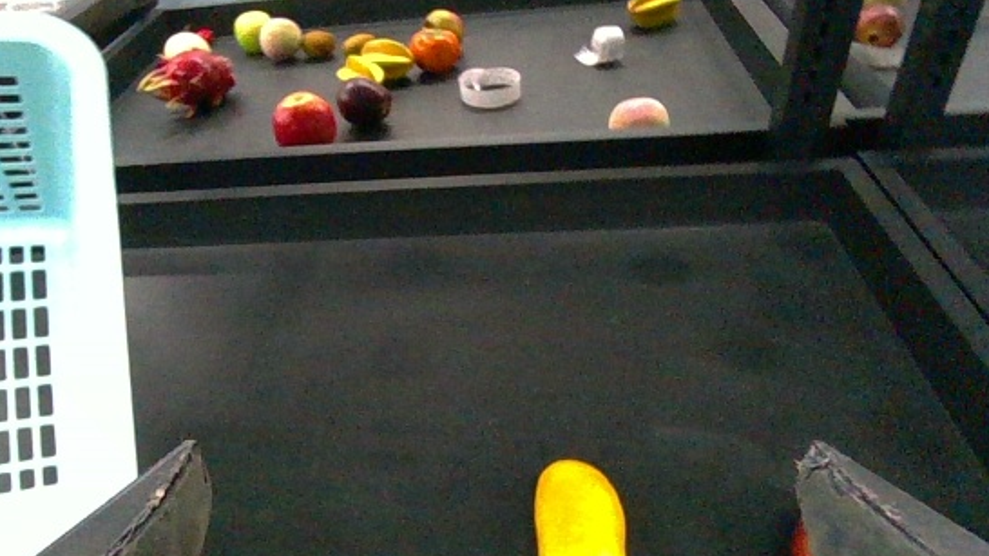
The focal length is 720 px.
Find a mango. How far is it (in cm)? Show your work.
Position in the image: (582, 536)
Opposite edges: (536, 544), (625, 537)
Size in the image = √((625 − 536)² + (544 − 537)²) = 89 px
Physical size ≈ 6.2 cm
Depth = focal length × physical size / size in the image = 720 × 6.2 / 89 = 50.2 cm
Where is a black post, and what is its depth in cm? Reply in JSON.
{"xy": [817, 0], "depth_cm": 70.7}
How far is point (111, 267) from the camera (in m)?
0.338
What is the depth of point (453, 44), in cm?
121.8
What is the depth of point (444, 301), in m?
0.763
